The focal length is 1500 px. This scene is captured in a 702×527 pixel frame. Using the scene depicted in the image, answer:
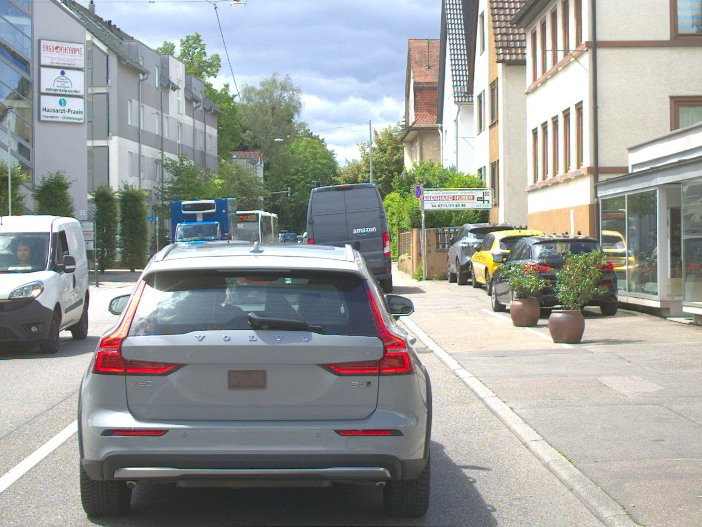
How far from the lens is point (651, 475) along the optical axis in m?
9.50

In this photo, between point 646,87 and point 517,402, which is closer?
point 517,402

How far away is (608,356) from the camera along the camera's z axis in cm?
1868

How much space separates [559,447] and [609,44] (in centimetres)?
2464

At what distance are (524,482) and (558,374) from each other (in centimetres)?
694

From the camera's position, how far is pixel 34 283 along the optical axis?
19.6m

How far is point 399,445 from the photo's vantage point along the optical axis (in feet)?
23.7

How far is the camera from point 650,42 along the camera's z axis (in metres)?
34.5

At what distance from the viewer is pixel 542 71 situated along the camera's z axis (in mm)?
44239

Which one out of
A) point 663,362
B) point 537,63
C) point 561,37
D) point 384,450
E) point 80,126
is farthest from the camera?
point 80,126

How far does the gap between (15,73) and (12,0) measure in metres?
4.50

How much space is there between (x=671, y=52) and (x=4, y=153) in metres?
30.7

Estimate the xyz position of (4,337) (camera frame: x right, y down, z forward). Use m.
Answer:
(-4.48, 0.96, 19.40)

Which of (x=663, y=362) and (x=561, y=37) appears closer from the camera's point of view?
(x=663, y=362)

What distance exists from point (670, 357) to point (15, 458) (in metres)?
9.91

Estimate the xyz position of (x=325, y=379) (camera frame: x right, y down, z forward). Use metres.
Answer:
(-0.12, 0.55, 7.20)

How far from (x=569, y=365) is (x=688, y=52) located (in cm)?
1864

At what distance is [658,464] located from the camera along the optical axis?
9.97m

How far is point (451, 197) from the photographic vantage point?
5093 centimetres

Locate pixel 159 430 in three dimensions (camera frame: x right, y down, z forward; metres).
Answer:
(-0.92, 0.79, 7.17)

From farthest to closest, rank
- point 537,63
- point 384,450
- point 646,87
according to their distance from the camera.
point 537,63 → point 646,87 → point 384,450

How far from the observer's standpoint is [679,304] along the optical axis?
24580 millimetres

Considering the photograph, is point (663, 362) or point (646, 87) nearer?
point (663, 362)
